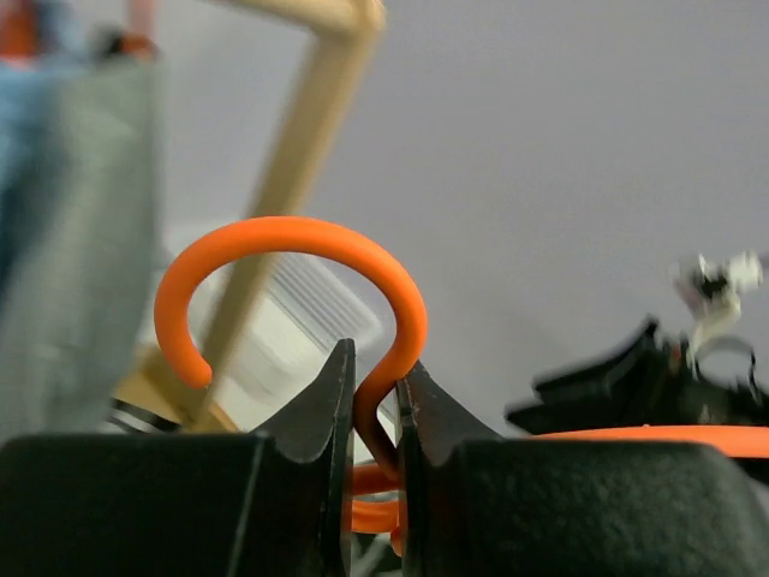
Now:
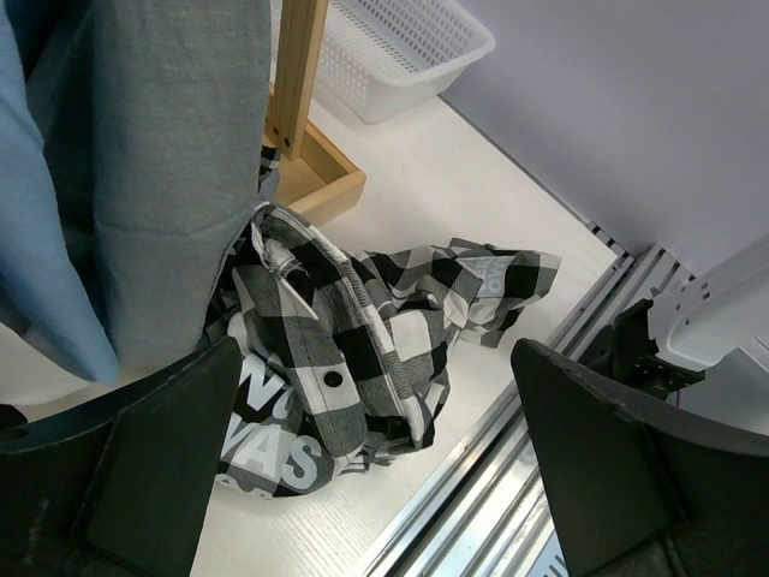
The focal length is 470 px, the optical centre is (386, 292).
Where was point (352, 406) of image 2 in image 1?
out of view
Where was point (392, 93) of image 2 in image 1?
[290, 374]
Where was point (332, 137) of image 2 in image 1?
[232, 405]
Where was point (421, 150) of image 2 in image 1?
hidden
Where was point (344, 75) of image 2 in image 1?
[249, 353]
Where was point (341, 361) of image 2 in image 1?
out of view
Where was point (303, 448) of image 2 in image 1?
out of view
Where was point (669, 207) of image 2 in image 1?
hidden
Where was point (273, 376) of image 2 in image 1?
out of view
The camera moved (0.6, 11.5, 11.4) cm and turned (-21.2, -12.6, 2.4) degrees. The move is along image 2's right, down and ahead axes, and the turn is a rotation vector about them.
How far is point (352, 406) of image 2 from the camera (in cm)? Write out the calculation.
Match in image 1: out of view, so can't triangulate
Estimated depth ≈ 32.1 cm
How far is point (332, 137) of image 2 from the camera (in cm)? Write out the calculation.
Match in image 1: (232, 405)
Lens distortion: small
With the camera's turn undone = (232, 405) rotated by (21.2, 12.6, -2.4) degrees = (344, 231)
Parallax in y = 231 − 137 = 94 px
Pixels from centre = 231 − 292 = -61 px
Depth = (focal length × move down − pixels from centre × move ahead) ÷ parallax = (470 × 11.5 − (-61) × 11.4) ÷ 94 = (5405 − (-695.4)) ÷ 94 = 6100.4 ÷ 94 = 64.9 cm
